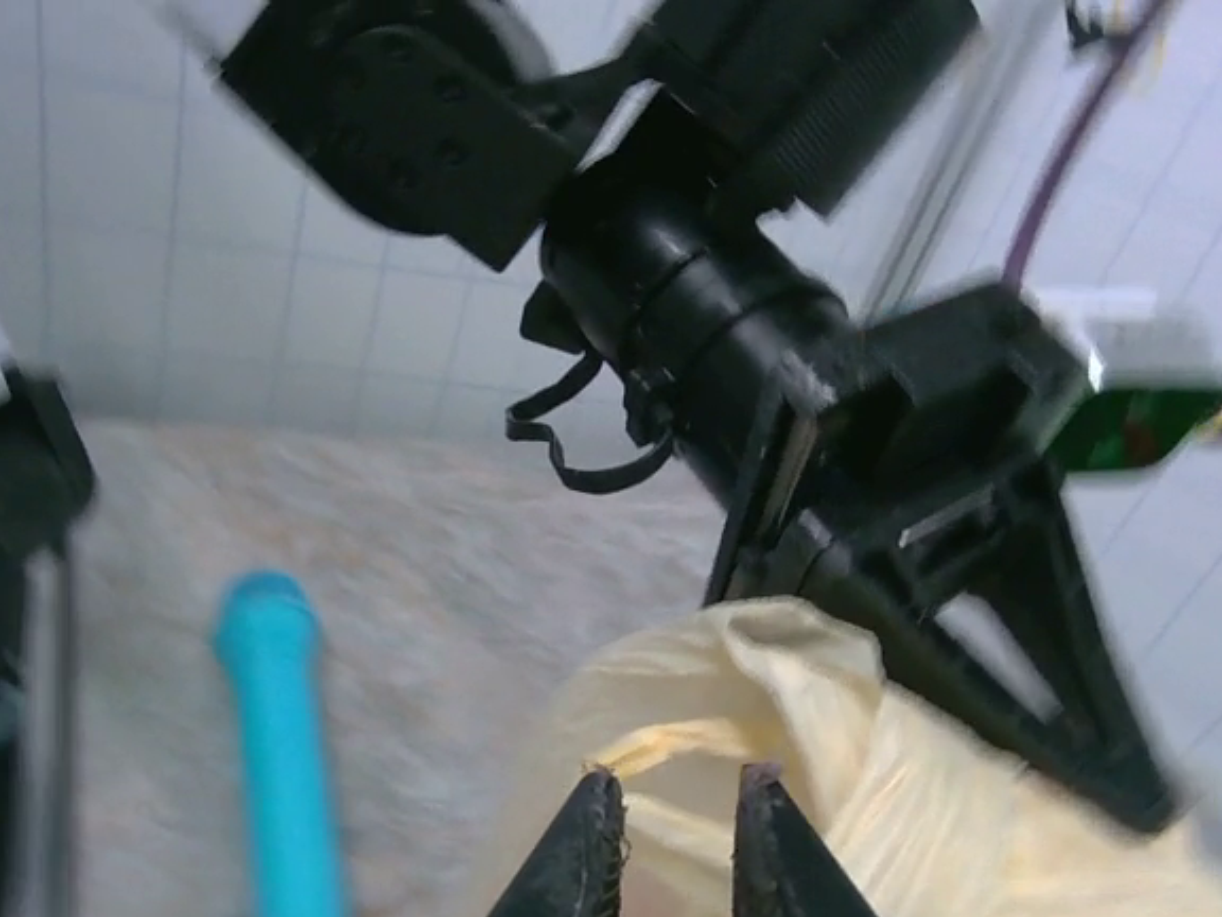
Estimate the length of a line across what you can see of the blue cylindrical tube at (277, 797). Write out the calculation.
Actual size ~ 3.2 cm
Endpoints: (244, 801), (328, 792)
Size in pixels = sqrt((328 - 244)**2 + (801 - 792)**2) = 84 px
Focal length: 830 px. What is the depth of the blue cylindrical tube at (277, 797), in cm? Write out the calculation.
Distance from the camera = focal length * actual size / size in pixels = 830 * 3.2 / 84 = 31.6 cm
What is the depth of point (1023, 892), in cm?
14.5
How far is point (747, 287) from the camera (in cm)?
20.2
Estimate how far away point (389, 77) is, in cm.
18.5
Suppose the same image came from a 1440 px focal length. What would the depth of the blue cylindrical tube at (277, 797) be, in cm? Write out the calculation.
Distance from the camera = focal length * actual size / size in pixels = 1440 * 3.2 / 84 = 54.9 cm
